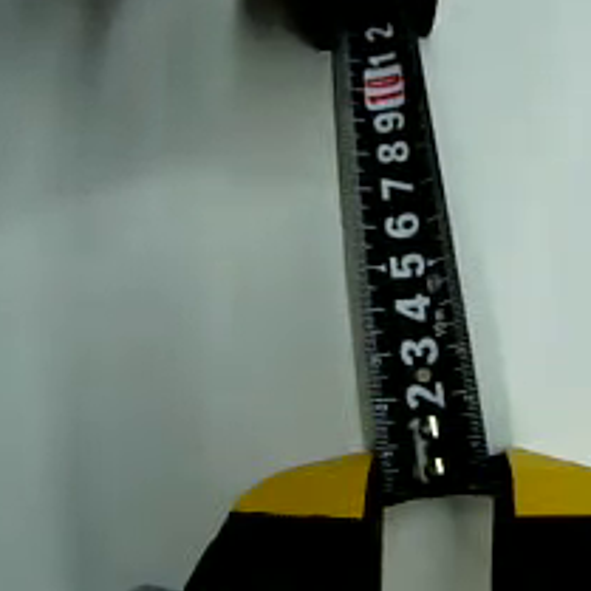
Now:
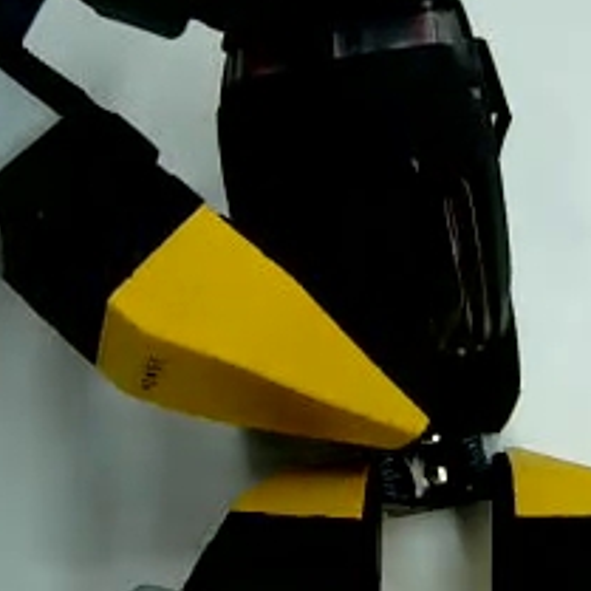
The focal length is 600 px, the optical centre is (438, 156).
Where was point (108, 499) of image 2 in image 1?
[122, 113]
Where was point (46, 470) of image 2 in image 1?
[70, 106]
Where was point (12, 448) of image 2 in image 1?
[42, 98]
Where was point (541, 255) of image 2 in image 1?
out of view
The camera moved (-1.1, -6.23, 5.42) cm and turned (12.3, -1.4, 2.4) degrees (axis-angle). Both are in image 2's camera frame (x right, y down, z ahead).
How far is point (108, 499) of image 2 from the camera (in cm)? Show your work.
Match in image 1: (122, 113)
Lens distortion: too large to triangulate
Depth by eye ≈ 12.2 cm
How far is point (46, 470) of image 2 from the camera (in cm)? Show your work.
Match in image 1: (70, 106)
Lens distortion: too large to triangulate
Depth by eye ≈ 12.6 cm
